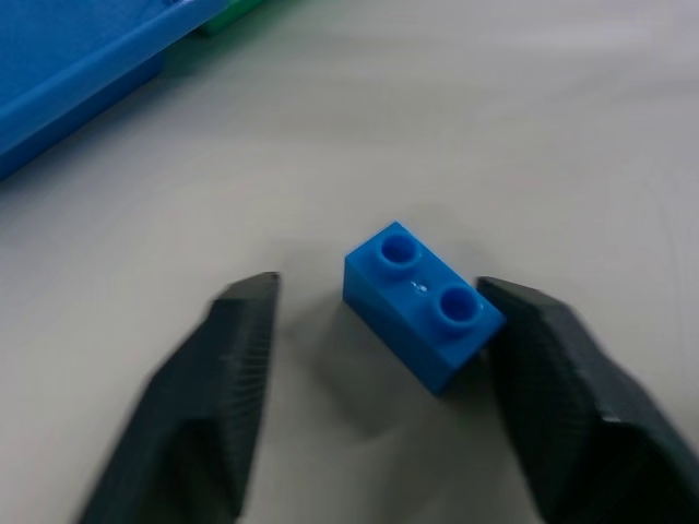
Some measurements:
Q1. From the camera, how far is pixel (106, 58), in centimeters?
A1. Approx. 11.5 centimeters

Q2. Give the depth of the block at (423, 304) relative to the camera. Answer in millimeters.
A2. Approx. 85 millimeters

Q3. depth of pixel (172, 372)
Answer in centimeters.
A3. Approx. 6.7 centimeters

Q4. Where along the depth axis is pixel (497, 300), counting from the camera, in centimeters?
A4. Approx. 9.5 centimeters

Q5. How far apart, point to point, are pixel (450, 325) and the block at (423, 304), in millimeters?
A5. Approx. 8 millimeters

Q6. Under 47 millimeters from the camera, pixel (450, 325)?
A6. No

